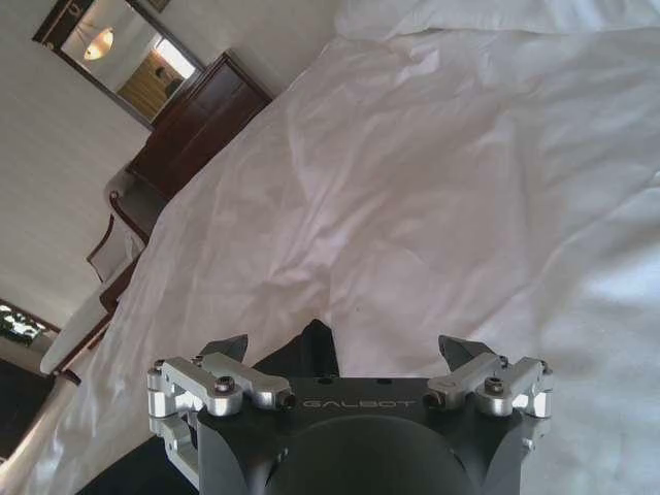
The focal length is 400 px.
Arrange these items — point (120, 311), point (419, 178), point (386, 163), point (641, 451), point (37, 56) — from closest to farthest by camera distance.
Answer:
point (641, 451)
point (419, 178)
point (386, 163)
point (120, 311)
point (37, 56)

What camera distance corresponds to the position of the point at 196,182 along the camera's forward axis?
1.49 m

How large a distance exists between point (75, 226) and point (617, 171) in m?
4.25

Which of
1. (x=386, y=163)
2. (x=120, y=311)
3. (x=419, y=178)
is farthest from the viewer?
(x=120, y=311)

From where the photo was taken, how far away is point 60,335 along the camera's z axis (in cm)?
367.7

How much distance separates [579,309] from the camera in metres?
0.21

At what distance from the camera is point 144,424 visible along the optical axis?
21.16 inches

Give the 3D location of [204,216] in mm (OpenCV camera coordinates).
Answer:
(-308, -90, 1026)

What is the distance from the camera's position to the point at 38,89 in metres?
3.12

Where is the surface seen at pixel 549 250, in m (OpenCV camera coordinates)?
(0.137, -0.001, 0.246)

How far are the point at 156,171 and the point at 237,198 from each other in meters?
2.54

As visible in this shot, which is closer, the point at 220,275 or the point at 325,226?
the point at 325,226

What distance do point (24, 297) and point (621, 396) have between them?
4.92m

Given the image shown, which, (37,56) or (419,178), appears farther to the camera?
(37,56)

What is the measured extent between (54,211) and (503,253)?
13.817 feet

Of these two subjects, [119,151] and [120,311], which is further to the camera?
[119,151]

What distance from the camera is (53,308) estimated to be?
4070 millimetres

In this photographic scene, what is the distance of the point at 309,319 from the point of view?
415 millimetres

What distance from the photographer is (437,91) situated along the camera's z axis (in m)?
0.54

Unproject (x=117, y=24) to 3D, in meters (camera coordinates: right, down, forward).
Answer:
(-1.548, -1.690, 2.961)

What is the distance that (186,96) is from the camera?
9.493ft

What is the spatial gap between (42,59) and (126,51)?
2.052 feet

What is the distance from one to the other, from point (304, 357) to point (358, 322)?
5.6 cm
